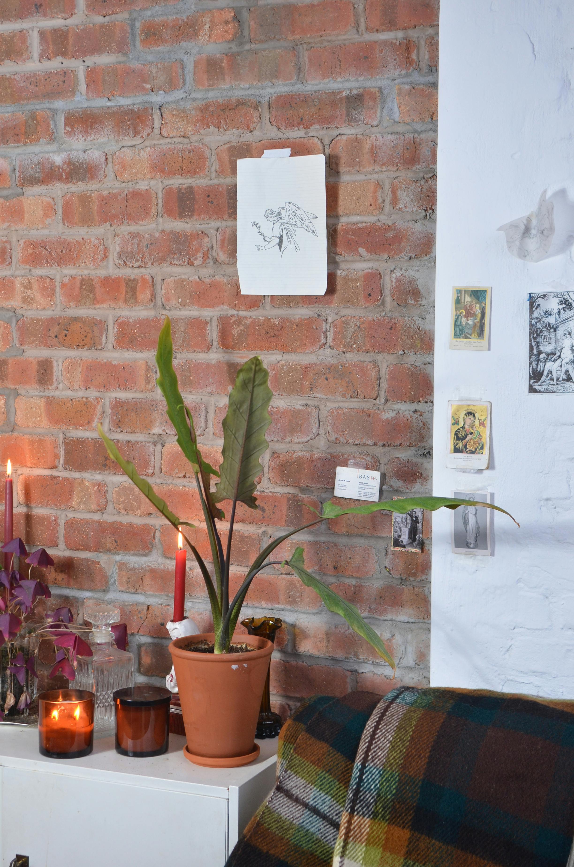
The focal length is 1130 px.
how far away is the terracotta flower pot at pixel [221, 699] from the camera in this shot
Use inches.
Approx. 71.2 inches.

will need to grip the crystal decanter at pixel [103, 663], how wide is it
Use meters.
Approx. 0.097 meters.

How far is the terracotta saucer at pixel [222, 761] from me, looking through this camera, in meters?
Approx. 1.827 meters.

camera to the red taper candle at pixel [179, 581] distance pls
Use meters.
Approx. 2.004 meters.

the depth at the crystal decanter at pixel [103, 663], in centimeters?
Approx. 203.0 centimeters.

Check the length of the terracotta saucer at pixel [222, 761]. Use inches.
Approx. 4.5 inches.

